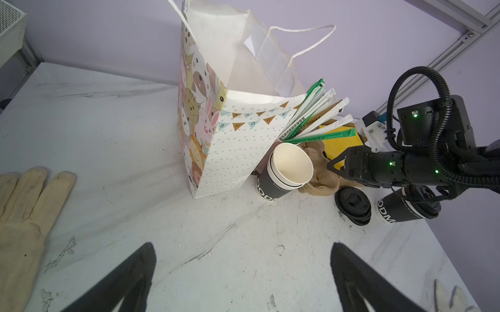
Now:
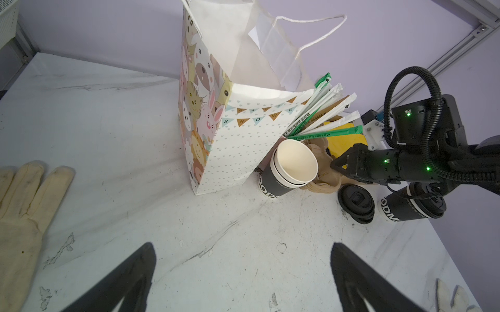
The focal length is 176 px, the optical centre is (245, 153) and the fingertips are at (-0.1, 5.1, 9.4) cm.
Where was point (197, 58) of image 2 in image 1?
[194, 66]
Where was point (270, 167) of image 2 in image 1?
[267, 170]
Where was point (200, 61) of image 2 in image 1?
[197, 70]
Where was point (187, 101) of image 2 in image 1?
[185, 107]
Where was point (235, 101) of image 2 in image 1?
[230, 106]
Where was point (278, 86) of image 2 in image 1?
[272, 92]
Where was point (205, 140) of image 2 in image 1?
[203, 144]
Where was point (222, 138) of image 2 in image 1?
[218, 141]
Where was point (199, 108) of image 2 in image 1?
[197, 113]
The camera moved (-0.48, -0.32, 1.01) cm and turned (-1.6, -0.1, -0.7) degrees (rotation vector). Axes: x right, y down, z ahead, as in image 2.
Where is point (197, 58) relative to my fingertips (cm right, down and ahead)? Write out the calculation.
Same point in image 1: (194, 66)
Lens distortion: small
Corrected for the turn = (194, 66) rotated by (1.6, 0.1, 0.7) degrees = (195, 59)
Parallax in x = 195 − 197 = -2 px, too small to triangulate
Depth ≈ 19.4 cm
Right of the camera ≈ -5.3 cm
Down from the camera ≈ -9.9 cm
From the fingertips = (right, down, depth) − fingertips = (-5.3, -9.9, 19.4) − (-0.1, 5.1, 9.4) = (-5.2, -15.0, 10.0) cm
Between the fingers? no
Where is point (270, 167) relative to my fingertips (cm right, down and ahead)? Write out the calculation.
Same point in image 1: (267, 170)
Lens distortion: small
Corrected for the turn = (267, 170) rotated by (1.6, 0.1, 0.7) degrees = (267, 165)
Parallax in x = 267 − 270 = -3 px, too small to triangulate
Depth ≈ 34.8 cm
Right of the camera ≈ 5.1 cm
Down from the camera ≈ 2.6 cm
From the fingertips = (right, down, depth) − fingertips = (5.1, 2.6, 34.8) − (-0.1, 5.1, 9.4) = (5.2, -2.5, 25.4) cm
Between the fingers? no
